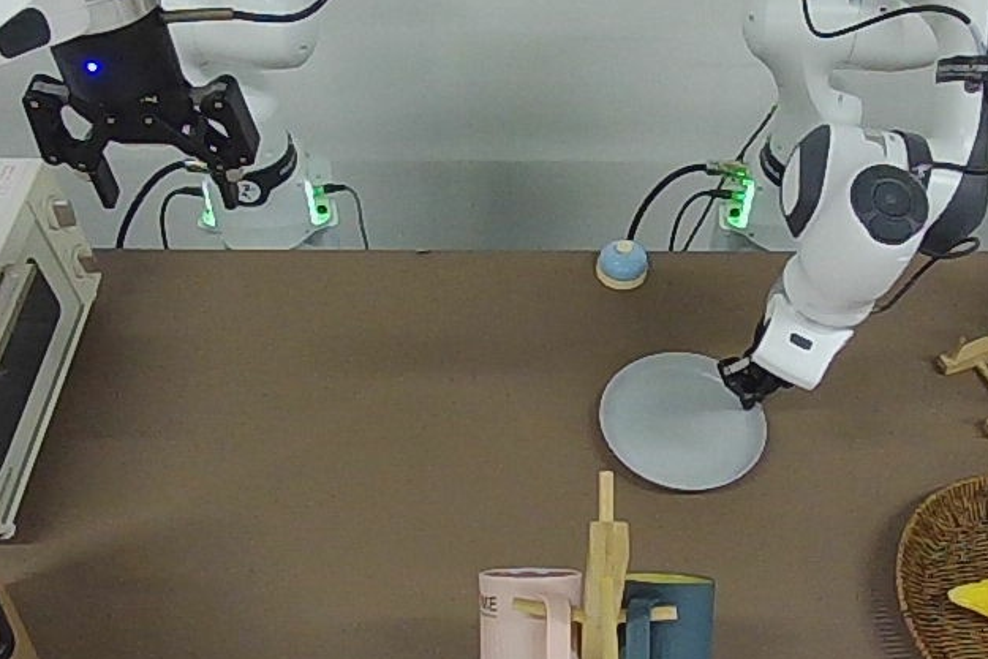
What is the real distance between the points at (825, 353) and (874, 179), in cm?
16.9
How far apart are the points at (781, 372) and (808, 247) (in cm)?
11.9
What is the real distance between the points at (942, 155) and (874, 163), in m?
0.104
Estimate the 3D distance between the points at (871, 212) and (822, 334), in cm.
14.2
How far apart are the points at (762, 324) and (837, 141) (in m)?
0.194
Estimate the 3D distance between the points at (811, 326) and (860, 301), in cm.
5.4
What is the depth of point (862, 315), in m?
0.890
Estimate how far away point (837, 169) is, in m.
0.845
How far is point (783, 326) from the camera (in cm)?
90.4
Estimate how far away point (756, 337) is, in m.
0.988
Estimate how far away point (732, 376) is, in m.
1.016
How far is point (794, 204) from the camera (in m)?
0.877
